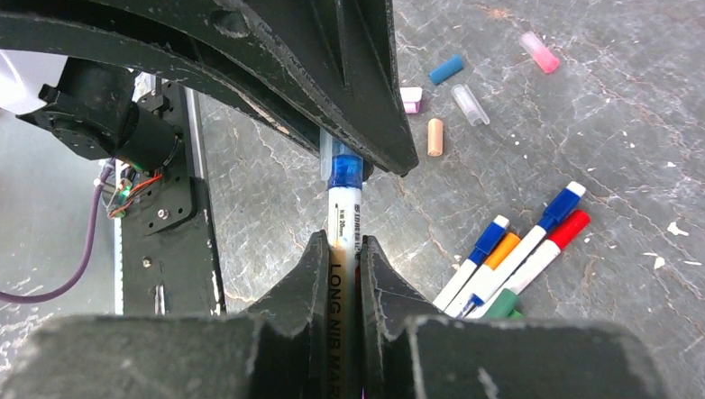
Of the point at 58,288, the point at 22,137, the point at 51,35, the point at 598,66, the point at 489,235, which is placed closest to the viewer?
the point at 51,35

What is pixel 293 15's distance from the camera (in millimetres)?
109

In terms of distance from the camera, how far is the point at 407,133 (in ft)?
0.464

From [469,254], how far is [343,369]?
0.210 metres

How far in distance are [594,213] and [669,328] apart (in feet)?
0.268

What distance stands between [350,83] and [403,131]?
29mm

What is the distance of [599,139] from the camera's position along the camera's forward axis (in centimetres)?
28.8

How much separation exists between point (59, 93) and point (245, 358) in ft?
1.197

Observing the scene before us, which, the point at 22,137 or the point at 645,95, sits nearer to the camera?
the point at 645,95

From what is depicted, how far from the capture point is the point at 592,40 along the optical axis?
31.2 cm

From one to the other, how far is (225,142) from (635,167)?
0.372m

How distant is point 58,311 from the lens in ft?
1.418

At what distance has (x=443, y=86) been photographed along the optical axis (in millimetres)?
349

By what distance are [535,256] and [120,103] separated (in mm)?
373

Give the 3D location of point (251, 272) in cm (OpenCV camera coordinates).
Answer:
(-9.4, 6.8, 36.1)

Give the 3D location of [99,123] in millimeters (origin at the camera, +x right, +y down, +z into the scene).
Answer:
(-219, -66, 335)

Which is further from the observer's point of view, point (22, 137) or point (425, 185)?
point (22, 137)

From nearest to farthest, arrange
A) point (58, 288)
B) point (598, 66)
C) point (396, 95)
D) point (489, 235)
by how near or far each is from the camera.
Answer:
point (396, 95) < point (489, 235) < point (598, 66) < point (58, 288)

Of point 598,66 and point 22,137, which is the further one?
point 22,137

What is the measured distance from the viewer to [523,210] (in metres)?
0.292

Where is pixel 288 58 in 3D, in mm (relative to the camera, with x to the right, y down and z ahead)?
(-16, -36, 100)

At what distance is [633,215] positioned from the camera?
26.5 cm

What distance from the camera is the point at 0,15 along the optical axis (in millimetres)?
78
